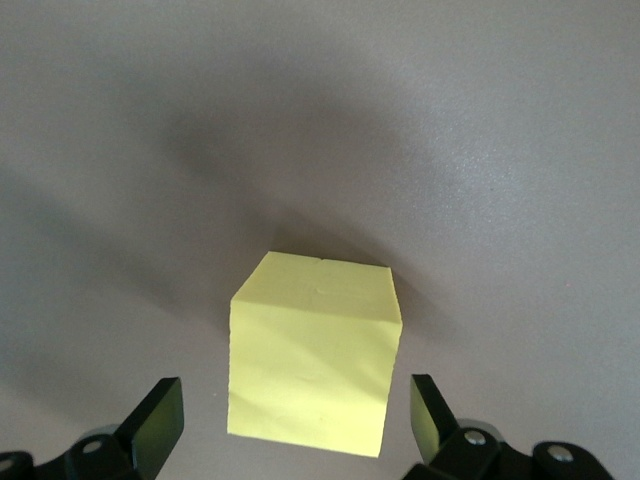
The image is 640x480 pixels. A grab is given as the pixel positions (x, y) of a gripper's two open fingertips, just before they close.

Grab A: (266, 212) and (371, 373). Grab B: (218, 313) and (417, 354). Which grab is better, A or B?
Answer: B

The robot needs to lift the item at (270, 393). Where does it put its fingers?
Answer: [[224, 327], [410, 354]]

